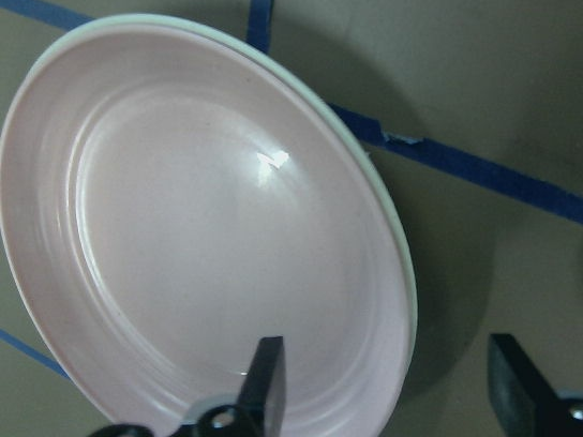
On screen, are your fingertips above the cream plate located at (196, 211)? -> no
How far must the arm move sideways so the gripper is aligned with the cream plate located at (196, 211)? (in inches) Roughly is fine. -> 3 inches to the left
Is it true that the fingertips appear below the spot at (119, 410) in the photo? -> no
